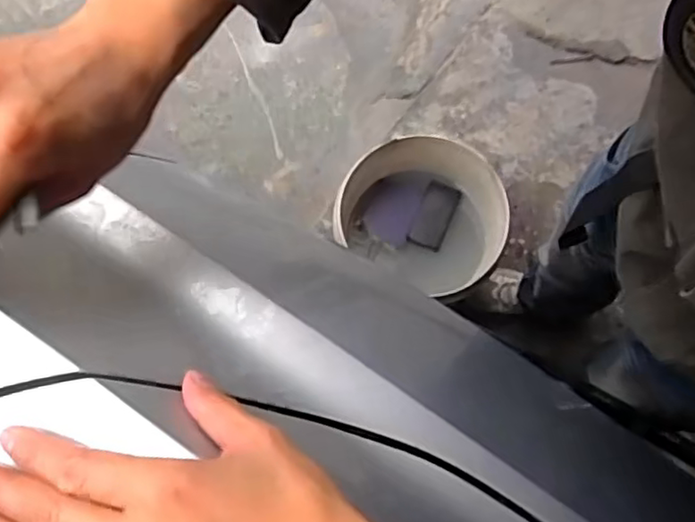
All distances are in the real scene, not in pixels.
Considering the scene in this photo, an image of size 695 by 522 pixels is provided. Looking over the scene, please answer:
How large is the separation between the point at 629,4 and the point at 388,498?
5.183ft

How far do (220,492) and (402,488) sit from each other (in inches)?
5.59

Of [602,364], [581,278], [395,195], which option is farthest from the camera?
[395,195]

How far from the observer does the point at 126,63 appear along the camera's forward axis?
11.93 inches

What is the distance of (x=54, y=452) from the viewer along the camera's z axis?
26.7 cm

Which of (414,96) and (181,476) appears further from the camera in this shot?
(414,96)

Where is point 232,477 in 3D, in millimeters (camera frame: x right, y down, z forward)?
(-47, 88, 261)

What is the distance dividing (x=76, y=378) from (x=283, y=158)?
121.7 centimetres

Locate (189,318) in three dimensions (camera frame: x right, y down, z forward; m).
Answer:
(-0.095, 0.035, 0.384)

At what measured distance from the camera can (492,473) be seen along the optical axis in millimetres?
387

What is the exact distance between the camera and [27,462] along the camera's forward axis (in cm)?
27.1

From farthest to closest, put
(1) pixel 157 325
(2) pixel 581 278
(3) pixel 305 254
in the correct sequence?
(3) pixel 305 254, (2) pixel 581 278, (1) pixel 157 325

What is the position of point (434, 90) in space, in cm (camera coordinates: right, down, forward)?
(21.3, -41.7, 156.9)

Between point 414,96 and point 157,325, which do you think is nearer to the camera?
point 157,325

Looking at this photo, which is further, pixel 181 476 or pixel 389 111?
pixel 389 111

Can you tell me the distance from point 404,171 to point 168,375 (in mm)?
997

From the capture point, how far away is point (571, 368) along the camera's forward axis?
1368 millimetres

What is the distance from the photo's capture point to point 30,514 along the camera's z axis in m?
0.26

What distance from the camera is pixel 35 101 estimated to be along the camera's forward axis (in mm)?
271

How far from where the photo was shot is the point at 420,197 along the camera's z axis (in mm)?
1284

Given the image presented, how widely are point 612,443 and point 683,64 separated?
28.8cm

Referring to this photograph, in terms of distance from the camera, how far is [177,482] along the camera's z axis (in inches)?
9.98

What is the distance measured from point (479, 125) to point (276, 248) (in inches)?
22.37
